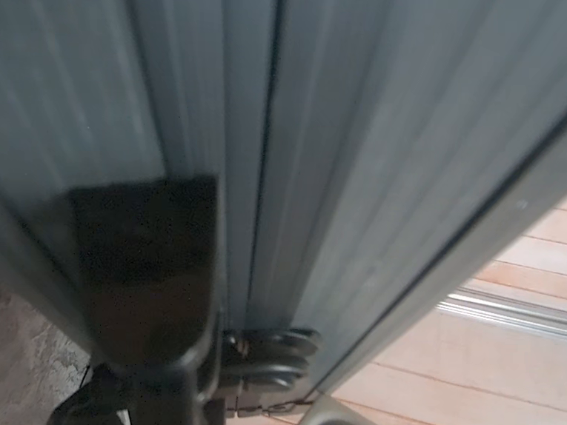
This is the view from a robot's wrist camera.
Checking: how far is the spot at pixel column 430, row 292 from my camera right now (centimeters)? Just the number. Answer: 10.4
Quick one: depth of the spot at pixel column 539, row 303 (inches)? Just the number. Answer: 37.8
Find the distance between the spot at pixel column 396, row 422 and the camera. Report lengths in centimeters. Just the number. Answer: 85.2
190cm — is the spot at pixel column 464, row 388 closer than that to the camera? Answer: Yes.
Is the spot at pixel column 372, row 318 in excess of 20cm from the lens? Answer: No.
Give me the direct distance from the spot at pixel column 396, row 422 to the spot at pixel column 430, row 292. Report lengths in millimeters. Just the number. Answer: 821
